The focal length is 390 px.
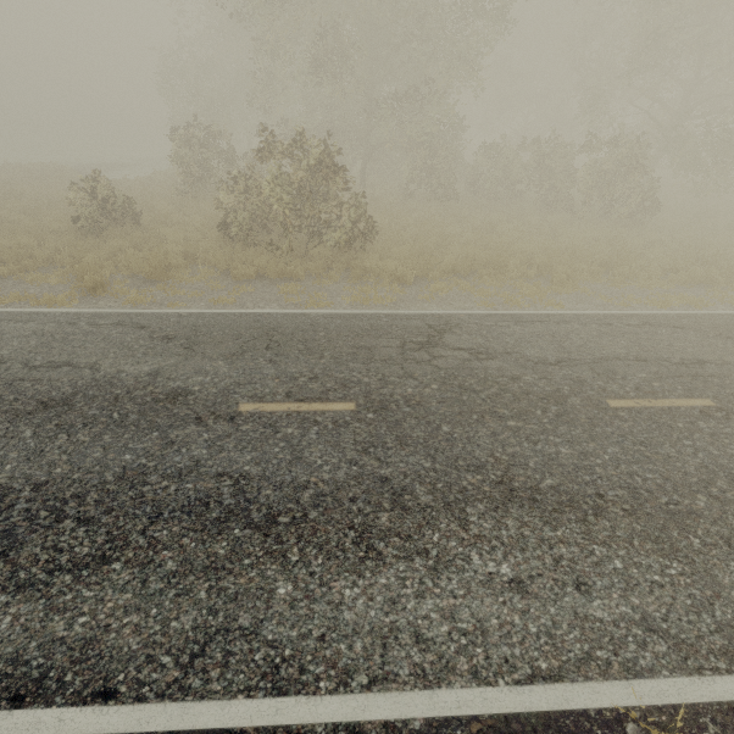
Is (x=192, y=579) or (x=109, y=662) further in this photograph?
(x=192, y=579)

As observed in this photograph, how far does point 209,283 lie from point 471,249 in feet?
25.3

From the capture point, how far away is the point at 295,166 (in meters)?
11.0

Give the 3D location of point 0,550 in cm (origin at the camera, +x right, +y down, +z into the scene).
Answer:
(-381, 191, 400)

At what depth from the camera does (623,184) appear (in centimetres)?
1671

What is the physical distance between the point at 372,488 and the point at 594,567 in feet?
8.19

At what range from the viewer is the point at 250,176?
40.5 ft

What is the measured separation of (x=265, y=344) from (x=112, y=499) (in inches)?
149

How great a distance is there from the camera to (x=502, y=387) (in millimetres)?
6601

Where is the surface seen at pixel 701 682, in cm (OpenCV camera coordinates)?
(286, 270, 333)

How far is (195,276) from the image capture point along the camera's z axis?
1093 centimetres

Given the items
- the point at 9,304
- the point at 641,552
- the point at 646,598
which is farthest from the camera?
the point at 9,304

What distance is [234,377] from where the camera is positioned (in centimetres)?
660

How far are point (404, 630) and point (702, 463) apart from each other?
468cm

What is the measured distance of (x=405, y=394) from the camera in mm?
6345

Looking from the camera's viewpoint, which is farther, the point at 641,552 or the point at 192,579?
the point at 641,552

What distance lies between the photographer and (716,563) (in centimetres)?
417

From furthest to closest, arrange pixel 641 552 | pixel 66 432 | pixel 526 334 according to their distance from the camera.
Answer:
pixel 526 334 > pixel 66 432 > pixel 641 552

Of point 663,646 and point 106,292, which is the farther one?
point 106,292

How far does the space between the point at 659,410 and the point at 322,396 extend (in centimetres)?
533

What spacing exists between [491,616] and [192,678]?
2695 mm

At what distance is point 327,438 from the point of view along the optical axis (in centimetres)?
546
